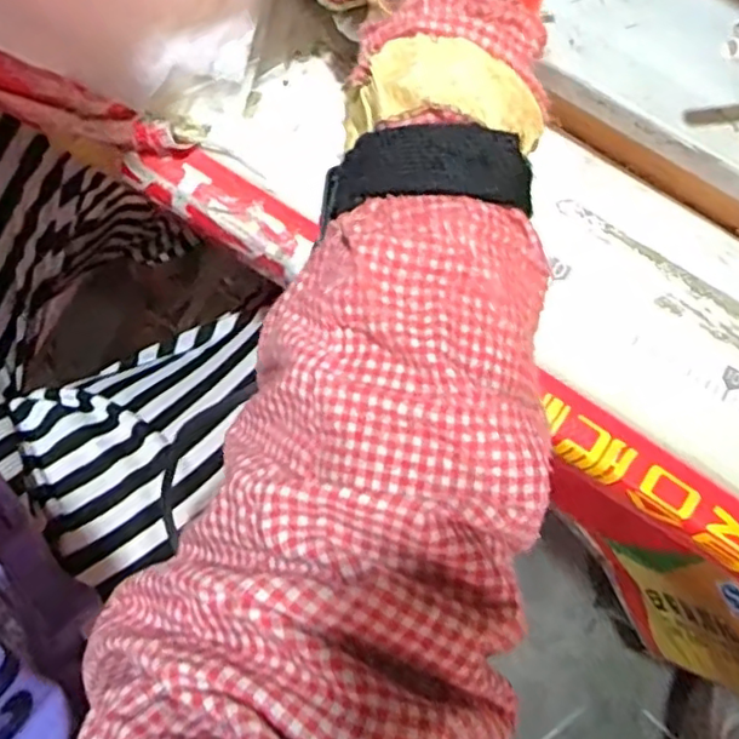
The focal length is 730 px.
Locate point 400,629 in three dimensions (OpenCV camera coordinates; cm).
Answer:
(0.8, 5.9, 17.3)

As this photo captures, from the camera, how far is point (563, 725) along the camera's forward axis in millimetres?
1011

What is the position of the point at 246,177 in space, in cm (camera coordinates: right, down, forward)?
(-6.0, -9.5, 36.0)

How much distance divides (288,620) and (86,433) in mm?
318

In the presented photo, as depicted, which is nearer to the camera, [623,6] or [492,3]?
[492,3]

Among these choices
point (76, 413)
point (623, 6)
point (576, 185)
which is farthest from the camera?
point (76, 413)

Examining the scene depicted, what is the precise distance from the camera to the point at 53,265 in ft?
1.794

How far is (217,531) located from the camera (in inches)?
8.16

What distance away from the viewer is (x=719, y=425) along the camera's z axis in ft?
1.137

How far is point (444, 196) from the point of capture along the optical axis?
0.213 m

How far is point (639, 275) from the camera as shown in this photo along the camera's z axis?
362 mm

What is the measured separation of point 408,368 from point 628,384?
0.611 feet

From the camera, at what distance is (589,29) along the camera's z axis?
0.327 metres

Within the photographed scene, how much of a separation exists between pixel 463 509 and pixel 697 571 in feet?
1.624

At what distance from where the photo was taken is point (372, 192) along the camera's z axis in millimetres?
219

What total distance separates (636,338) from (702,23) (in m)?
0.154

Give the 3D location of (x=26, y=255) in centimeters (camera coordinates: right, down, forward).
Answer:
(-23.2, -8.0, 51.2)

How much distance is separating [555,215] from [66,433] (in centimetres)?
30.7

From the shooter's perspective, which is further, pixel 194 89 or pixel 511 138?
pixel 194 89

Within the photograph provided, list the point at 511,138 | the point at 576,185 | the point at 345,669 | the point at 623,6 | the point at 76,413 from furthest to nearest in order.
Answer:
1. the point at 76,413
2. the point at 576,185
3. the point at 623,6
4. the point at 511,138
5. the point at 345,669

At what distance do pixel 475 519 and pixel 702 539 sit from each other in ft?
0.687

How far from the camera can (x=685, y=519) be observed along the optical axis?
0.339 m
